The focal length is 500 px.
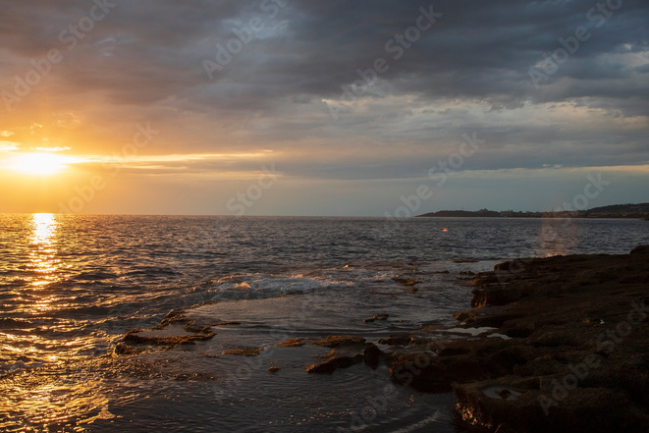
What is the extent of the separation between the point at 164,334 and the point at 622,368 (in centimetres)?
1112

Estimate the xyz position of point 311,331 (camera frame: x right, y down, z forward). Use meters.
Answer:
(-0.37, 3.33, 14.43)

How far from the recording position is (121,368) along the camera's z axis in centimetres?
1062

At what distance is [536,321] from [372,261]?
82.9 ft

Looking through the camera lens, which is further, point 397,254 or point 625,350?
point 397,254

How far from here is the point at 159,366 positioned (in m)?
10.7

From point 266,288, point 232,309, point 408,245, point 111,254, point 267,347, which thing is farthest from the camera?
point 408,245

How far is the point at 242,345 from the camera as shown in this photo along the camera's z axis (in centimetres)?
1274

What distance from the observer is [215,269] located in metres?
31.8

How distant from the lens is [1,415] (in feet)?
26.4

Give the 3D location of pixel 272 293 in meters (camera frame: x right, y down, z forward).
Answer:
(-2.30, 3.40, 22.07)

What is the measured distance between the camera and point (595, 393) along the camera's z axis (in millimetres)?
6690

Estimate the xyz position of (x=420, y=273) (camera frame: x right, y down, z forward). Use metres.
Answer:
(5.66, 3.39, 29.68)

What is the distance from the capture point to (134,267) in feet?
105

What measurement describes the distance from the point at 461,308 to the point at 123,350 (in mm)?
11449

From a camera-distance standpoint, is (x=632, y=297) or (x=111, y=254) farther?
(x=111, y=254)

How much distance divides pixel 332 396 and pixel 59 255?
130ft

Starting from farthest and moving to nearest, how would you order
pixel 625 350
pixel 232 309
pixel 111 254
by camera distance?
pixel 111 254
pixel 232 309
pixel 625 350

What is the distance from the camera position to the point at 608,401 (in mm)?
6547

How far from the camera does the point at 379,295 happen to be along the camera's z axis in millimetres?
21260

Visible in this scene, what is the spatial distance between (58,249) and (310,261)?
26.9 meters

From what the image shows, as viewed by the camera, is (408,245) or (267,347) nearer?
(267,347)

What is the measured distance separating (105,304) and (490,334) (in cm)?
1436
